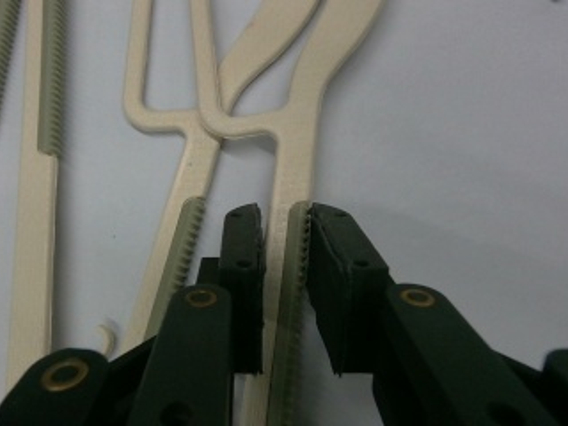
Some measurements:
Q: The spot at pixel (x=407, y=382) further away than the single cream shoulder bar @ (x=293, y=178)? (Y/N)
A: N.
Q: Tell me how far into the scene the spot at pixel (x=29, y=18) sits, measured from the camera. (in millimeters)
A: 133
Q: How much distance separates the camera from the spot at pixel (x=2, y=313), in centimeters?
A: 9.2
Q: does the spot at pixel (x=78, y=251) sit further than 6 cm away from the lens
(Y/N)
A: Y.
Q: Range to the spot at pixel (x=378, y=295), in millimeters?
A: 73
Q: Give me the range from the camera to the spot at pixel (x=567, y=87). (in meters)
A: 0.121
